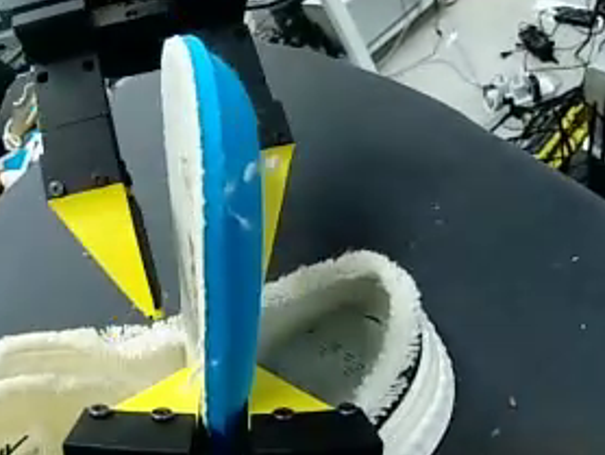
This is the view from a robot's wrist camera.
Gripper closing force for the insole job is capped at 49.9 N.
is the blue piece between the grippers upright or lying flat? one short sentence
It's standing upright.

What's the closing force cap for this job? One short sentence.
The closing force cap is 49.9 N.

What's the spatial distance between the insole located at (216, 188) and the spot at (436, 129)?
around 20.0 cm

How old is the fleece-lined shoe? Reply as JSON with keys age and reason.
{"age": null, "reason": "can't tell the shoe's age from a photo"}

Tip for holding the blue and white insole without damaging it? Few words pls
Grip gently, don't crush it

